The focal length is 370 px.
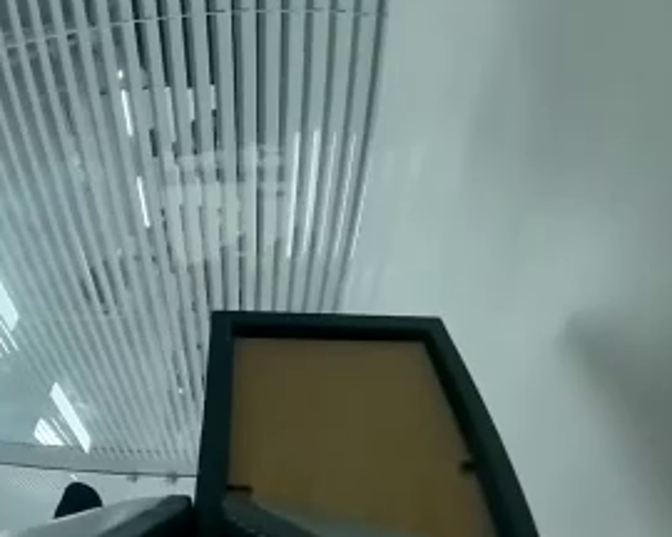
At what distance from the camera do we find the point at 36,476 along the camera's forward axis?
0.743 meters

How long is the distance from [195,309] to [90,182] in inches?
9.07

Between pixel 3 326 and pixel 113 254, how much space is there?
26.9 cm

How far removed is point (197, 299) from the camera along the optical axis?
49.8cm

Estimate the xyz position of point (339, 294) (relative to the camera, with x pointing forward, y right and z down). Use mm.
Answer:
(532, 6, 36)

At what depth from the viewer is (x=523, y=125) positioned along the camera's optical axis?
0.188 m

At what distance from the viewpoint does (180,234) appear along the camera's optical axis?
0.434m

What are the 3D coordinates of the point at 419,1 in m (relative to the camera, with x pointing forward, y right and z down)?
(0.263, 0.073, -0.197)

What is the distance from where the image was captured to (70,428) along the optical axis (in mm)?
630

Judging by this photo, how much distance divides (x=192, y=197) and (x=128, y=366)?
1.129 ft

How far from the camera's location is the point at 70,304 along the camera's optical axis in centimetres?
45.3

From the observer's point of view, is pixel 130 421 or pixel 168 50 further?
pixel 130 421

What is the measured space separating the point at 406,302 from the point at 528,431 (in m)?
0.160

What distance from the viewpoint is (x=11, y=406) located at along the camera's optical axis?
1.818 feet

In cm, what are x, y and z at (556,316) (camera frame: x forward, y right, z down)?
(17.2, 10.1, 2.0)

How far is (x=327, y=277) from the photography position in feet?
1.696

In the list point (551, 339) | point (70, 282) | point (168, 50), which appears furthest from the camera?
point (70, 282)

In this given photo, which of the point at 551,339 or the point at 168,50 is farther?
the point at 168,50

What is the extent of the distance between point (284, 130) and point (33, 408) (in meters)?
0.740

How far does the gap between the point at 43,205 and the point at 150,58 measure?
0.738 feet

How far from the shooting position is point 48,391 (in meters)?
0.549

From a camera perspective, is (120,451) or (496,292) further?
(120,451)

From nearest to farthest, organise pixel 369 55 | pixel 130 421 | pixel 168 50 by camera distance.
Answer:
1. pixel 168 50
2. pixel 369 55
3. pixel 130 421
